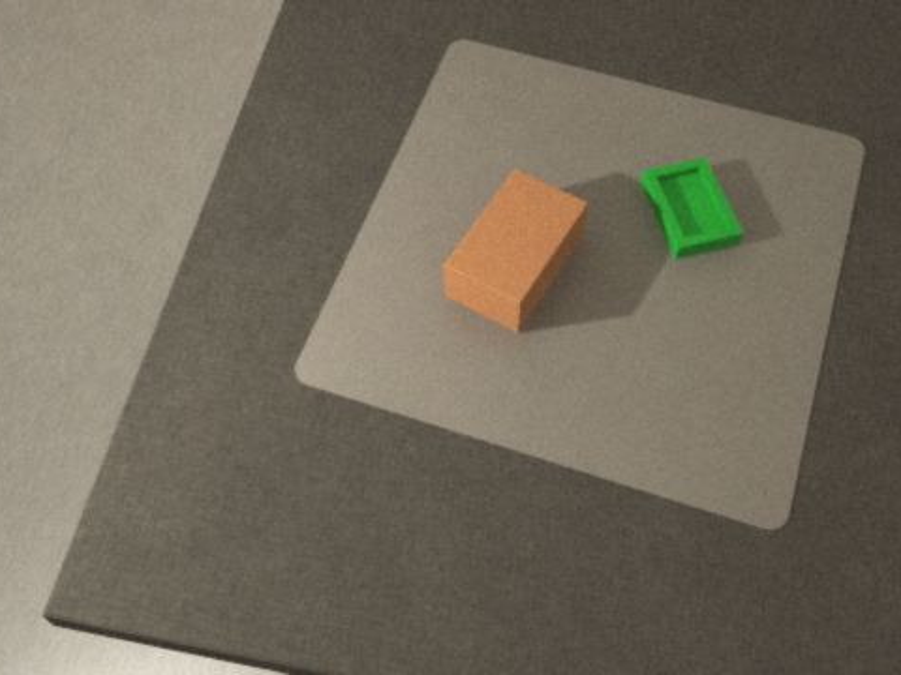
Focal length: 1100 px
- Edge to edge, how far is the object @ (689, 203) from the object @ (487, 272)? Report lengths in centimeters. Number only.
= 6
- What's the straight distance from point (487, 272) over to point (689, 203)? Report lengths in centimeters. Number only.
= 19
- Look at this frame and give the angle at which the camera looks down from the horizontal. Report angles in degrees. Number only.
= 60
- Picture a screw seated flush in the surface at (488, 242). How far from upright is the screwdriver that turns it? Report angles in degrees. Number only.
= 0
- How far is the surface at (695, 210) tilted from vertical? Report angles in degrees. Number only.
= 90
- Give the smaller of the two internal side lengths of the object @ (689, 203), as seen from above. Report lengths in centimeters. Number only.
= 4
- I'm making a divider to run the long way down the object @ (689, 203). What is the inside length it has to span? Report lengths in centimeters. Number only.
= 6
